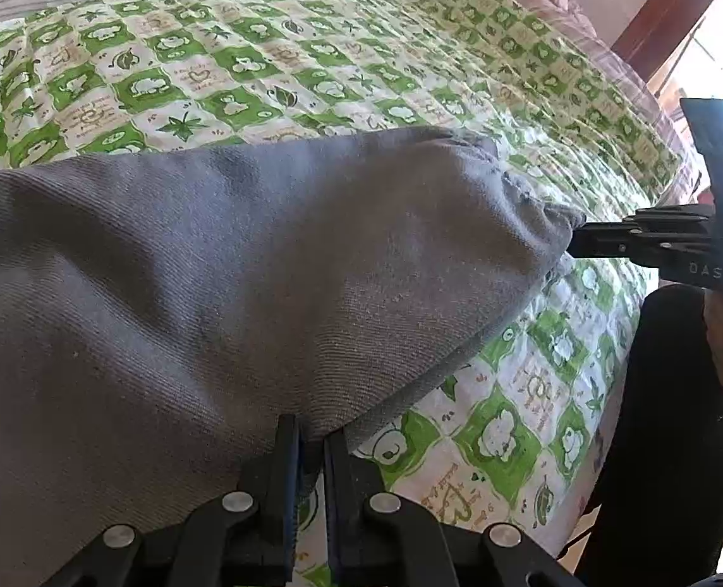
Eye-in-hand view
1. Is the surface at 225,100 nearer to the point the photo was taken from than the surface at 286,563? Reply YES or NO.
NO.
